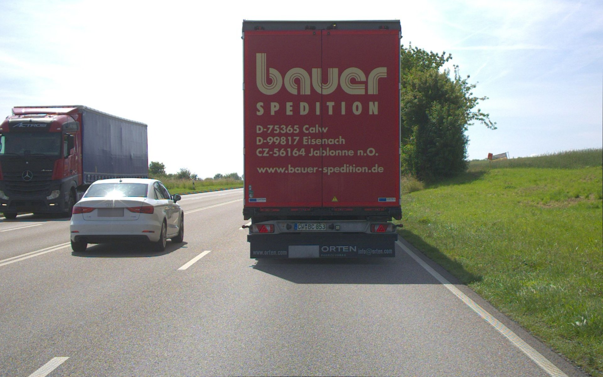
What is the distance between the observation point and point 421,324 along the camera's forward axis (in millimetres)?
10648

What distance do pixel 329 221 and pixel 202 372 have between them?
36.3 ft

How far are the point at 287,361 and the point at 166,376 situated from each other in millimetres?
1043

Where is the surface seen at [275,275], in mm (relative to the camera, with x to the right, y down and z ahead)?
(-343, 1318, 15673)

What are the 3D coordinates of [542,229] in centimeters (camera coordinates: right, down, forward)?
(603, 110, 2673)

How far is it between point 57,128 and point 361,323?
97.9 ft

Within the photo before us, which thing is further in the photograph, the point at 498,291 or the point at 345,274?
the point at 345,274

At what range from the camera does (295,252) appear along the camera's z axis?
1703cm

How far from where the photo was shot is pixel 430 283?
14.6 metres

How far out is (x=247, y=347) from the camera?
30.4 feet

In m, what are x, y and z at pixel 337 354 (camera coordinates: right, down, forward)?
(0.31, 1.40, 8.94)

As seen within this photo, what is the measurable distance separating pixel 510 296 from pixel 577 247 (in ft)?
29.0

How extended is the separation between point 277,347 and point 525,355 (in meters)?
2.11

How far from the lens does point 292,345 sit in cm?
938

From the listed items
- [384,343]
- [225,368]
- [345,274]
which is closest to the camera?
[225,368]

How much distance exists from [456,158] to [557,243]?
41.1 metres

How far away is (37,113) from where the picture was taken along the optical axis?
40392 mm

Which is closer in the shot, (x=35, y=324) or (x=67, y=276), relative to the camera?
(x=35, y=324)

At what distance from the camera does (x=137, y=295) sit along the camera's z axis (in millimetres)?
13127

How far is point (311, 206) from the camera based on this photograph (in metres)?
17.0

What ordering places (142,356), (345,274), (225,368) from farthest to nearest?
(345,274) → (142,356) → (225,368)

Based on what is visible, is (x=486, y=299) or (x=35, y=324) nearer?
(x=35, y=324)

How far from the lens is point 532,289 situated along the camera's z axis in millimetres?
12778
